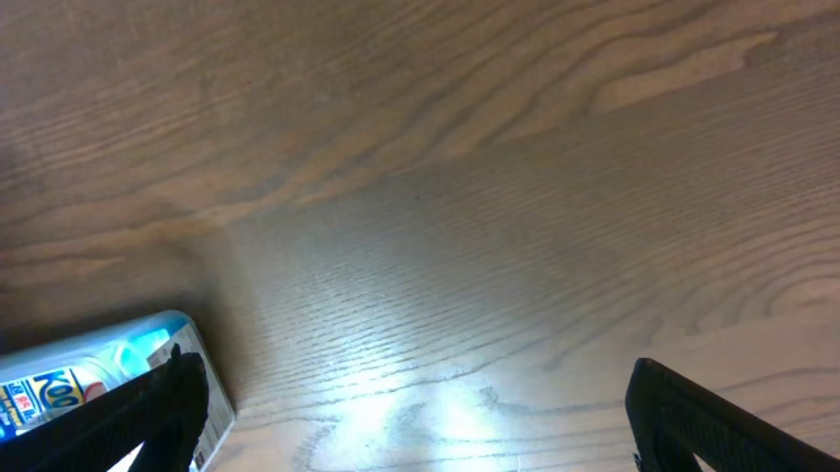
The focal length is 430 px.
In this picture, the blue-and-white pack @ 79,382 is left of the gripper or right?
left

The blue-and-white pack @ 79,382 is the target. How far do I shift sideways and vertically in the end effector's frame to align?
0.251 m to the left / 0.159 m down

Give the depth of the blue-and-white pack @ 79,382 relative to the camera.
approx. 0.313 m

